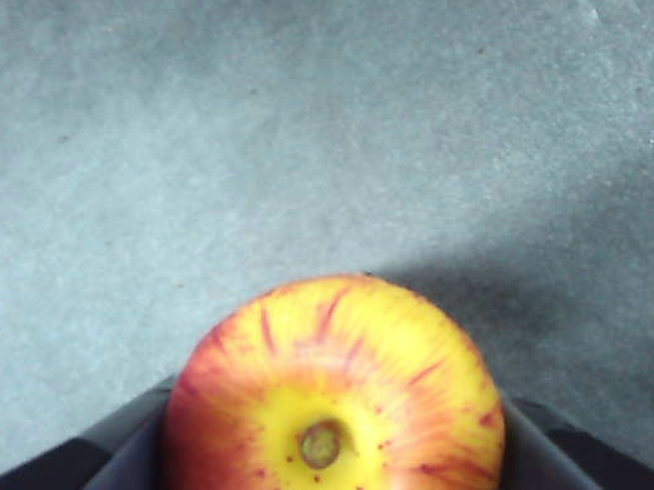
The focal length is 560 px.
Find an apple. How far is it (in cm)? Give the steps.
Pixel: (337, 407)
Edges: (164, 427), (503, 427)
Apparent size = 503 - 164 = 339 px
Real size ≈ 6.0 cm
Distance from the camera = focal length × real size / apparent size = 560 × 6.0 / 339 = 9.9 cm
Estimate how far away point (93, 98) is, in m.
0.17
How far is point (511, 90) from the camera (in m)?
0.16
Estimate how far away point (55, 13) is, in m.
0.17
